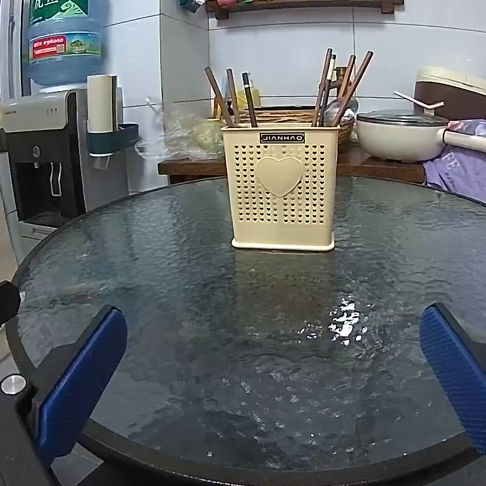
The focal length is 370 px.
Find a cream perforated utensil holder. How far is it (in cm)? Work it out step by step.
Position in the image: (283, 187)
Opposite edges: (275, 248), (280, 123)
Apparent span = sqrt((280 - 275)^2 + (248 - 123)^2) = 125 px
Real span ≈ 16.0 cm
Distance = focal length * real span / apparent span = 370 * 16.0 / 125 = 47.4 cm
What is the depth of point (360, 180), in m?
0.82
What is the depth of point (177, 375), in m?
0.25
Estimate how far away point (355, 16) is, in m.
1.27
